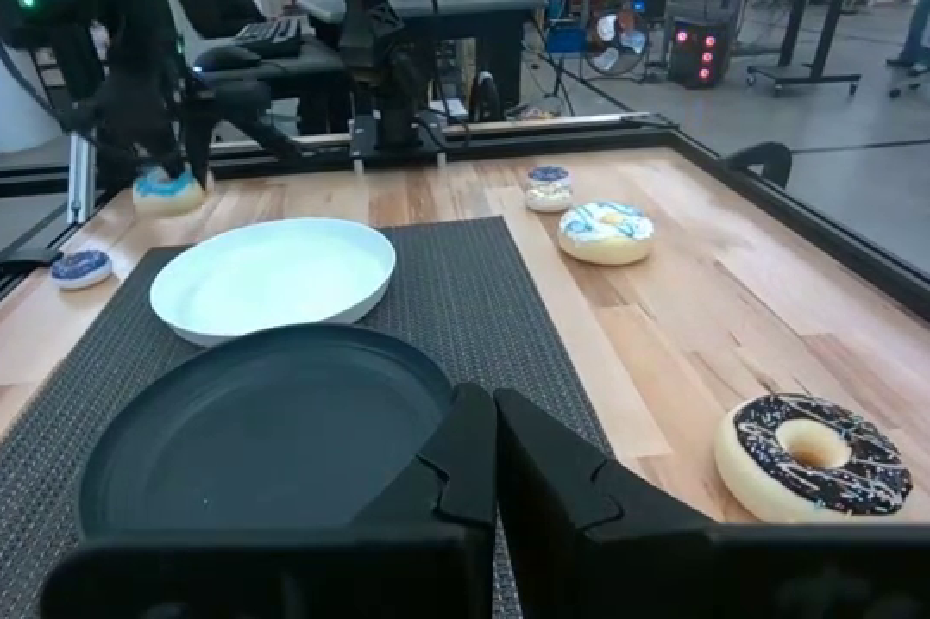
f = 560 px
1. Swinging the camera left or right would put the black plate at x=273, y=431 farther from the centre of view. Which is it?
right
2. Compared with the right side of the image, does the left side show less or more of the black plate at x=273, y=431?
more
